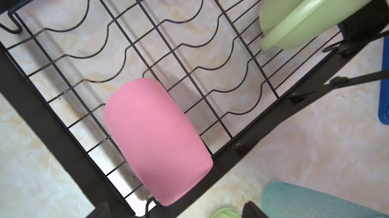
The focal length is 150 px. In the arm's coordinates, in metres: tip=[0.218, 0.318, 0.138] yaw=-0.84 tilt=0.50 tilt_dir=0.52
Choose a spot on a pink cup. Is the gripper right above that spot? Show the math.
Pink cup: at (156, 142)
Where the gripper would land: (168, 190)
Offset right in the picture ≈ -0.010 m
Offset up in the picture ≈ 0.038 m
Picture right, in the arm's axes = (cos(yaw), sin(yaw)) = (cos(-0.84), sin(-0.84)) = (0.667, -0.745)
Picture up, in the arm's axes = (-sin(yaw), cos(yaw)) = (0.745, 0.667)
Move = offset right × picture right + offset up × picture up = -0.010 × (0.667, -0.745) + 0.038 × (0.745, 0.667) = (0.022, 0.033) m
Goal = tip + move = (0.218, 0.318) + (0.022, 0.033) = (0.240, 0.351) m
Length of the move = √(0.022² + 0.033²) = 0.040 m
Lined up (within 0.02 m)? 0.040 ≥ 0.02, so no
